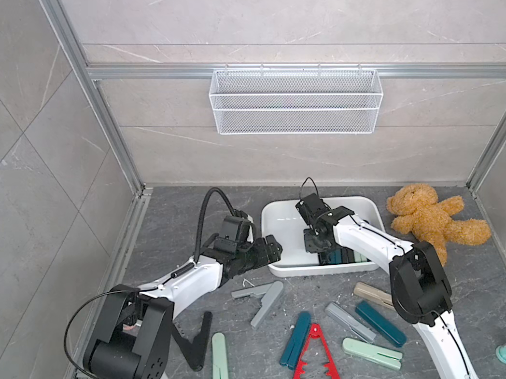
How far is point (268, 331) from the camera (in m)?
0.900
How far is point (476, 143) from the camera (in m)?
1.148
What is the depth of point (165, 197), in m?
1.205
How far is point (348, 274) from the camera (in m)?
1.007
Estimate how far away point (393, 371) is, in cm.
83.6
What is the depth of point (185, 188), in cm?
123.2
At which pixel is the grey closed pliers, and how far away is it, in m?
(358, 326), 0.874 m
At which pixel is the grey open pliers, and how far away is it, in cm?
(269, 293), 94.8 cm
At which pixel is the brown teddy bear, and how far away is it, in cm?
(417, 207), 107.7 cm
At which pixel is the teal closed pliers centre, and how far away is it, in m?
(292, 355), 0.842 m
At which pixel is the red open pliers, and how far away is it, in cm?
(315, 331), 87.5 cm
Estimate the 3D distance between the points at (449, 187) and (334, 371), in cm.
78.2
